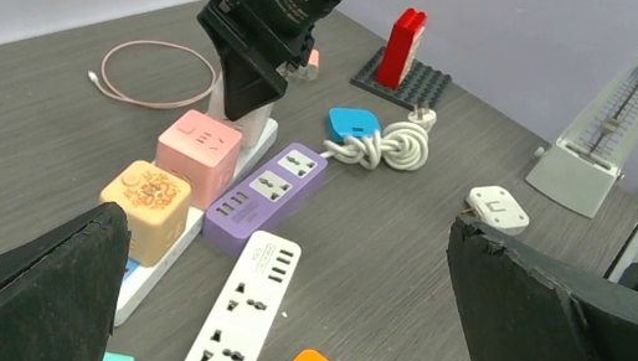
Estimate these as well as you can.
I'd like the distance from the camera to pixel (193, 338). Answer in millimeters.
441
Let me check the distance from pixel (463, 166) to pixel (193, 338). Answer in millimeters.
418
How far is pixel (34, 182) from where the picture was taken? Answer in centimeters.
51.5
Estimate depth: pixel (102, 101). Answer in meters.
0.627
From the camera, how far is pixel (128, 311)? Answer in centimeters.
43.1
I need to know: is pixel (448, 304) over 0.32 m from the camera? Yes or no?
yes
